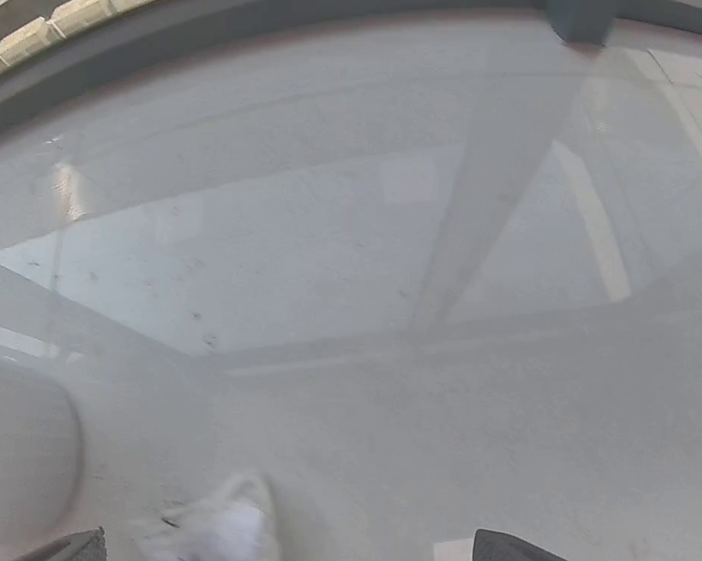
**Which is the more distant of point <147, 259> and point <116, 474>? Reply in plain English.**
Point <147, 259> is the more distant one.

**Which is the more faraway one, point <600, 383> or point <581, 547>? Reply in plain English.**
Point <600, 383> is farther.

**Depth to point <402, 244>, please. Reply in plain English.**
14.0 in or so.

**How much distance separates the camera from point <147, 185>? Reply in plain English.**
Roughly 15.9 in from the viewpoint.

